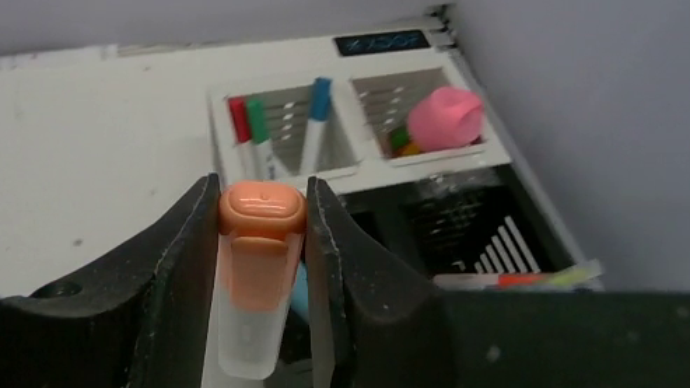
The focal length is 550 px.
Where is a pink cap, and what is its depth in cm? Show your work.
Location: (445, 122)
Edge pixels: (407, 119), (482, 119)
Span in the image = 482 - 407 = 75 px
True span: about 4.8 cm
Distance from the camera = focal length * true span / span in the image = 550 * 4.8 / 75 = 35.2 cm
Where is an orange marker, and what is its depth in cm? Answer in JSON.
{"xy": [262, 213], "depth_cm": 13.6}
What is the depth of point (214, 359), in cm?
39.7
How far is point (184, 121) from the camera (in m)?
0.538
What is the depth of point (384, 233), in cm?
32.2
